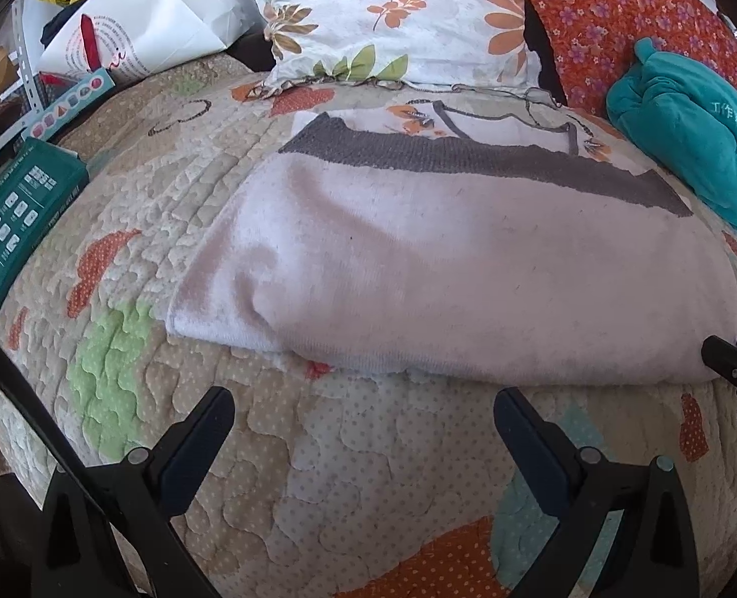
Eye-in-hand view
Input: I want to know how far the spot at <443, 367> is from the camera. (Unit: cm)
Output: 11.9cm
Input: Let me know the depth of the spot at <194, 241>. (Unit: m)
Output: 0.196m
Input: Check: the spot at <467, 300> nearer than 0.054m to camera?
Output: no
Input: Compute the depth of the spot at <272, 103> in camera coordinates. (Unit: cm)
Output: 33.1cm
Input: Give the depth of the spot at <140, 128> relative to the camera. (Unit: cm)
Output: 34.4cm
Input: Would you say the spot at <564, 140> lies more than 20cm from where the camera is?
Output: yes
